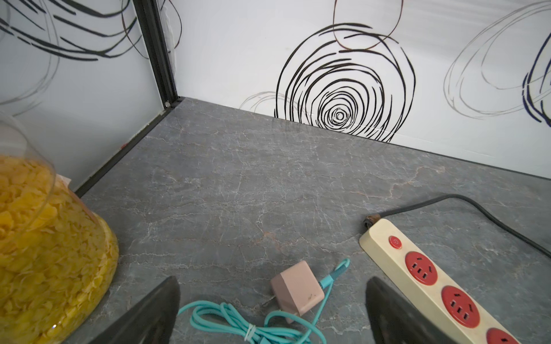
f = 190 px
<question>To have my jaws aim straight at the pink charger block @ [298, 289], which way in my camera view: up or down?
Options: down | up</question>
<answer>down</answer>
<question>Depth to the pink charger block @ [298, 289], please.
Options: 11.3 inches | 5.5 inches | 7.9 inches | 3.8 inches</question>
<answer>7.9 inches</answer>
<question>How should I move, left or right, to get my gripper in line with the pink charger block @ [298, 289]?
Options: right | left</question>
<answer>right</answer>
